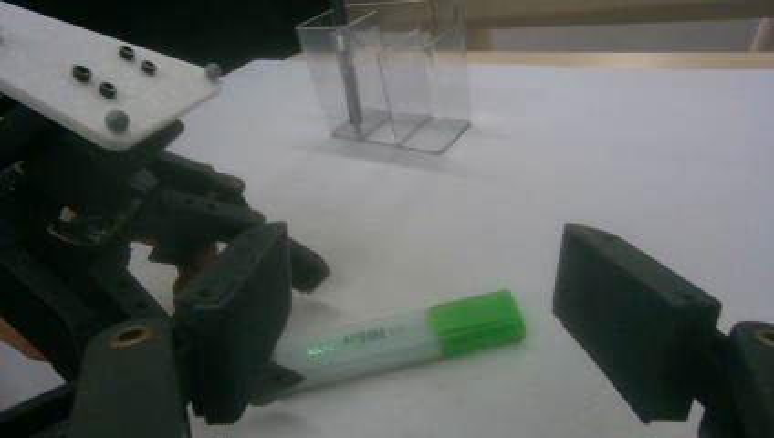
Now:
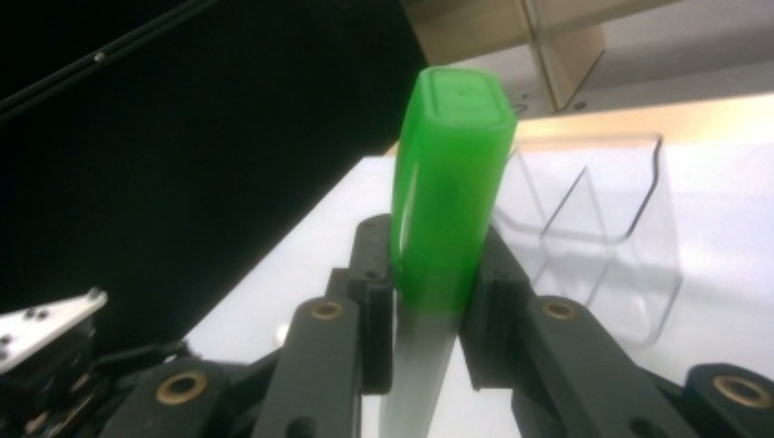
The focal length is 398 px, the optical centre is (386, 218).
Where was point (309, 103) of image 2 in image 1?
[206, 22]
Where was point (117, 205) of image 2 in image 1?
out of view
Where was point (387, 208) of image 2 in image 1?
[270, 91]
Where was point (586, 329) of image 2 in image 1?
on the gripper
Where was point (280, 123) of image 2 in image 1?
[170, 33]
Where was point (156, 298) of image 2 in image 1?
out of view
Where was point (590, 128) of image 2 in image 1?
hidden
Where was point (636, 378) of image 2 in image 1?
on the gripper
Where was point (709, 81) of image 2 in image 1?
hidden
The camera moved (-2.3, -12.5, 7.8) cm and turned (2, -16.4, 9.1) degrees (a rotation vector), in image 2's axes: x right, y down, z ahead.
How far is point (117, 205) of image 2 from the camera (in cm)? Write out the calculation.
In image 1: out of view, so can't triangulate
Depth: about 101.2 cm
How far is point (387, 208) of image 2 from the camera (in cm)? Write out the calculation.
In image 1: (270, 91)
Lens distortion: small
Without the rotation = (270, 91) rotated by (-2, 16.4, -9.1) degrees = (371, 122)
Disparity in y = 122 - 208 = -86 px
Pixels from centre = 122 - 218 = -96 px
Depth = (focal length * move down - pixels from centre * move ahead) / disparity = (398 * (-12.5) - (-96) * 7.8) / (-86) = (-4975 - (-748.8)) / (-86) = -4226.2 / (-86) = 49.1 cm
